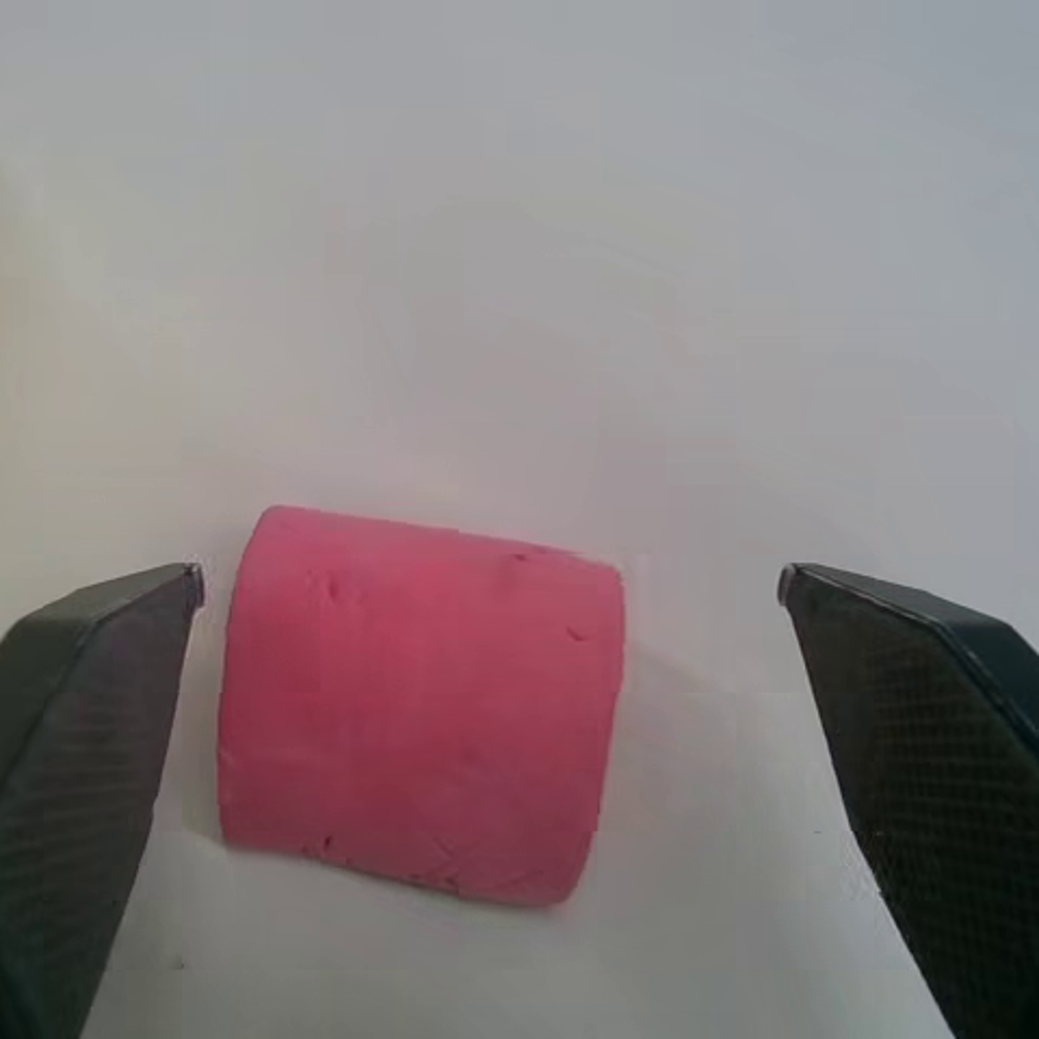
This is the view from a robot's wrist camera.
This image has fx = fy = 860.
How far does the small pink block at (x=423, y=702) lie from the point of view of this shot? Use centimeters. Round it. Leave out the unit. 9
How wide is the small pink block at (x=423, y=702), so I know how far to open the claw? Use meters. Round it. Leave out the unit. 0.04
